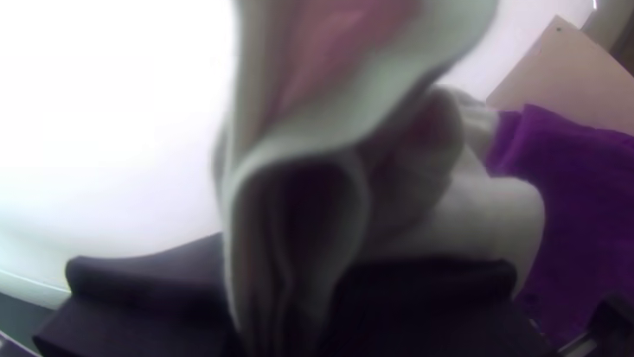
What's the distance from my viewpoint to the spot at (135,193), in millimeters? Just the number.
492

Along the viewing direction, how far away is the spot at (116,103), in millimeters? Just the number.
341

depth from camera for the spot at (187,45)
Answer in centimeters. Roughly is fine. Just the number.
32

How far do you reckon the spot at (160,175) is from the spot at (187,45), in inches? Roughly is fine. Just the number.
10

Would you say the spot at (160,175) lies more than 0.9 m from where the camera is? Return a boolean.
False

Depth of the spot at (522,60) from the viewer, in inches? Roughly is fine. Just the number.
13

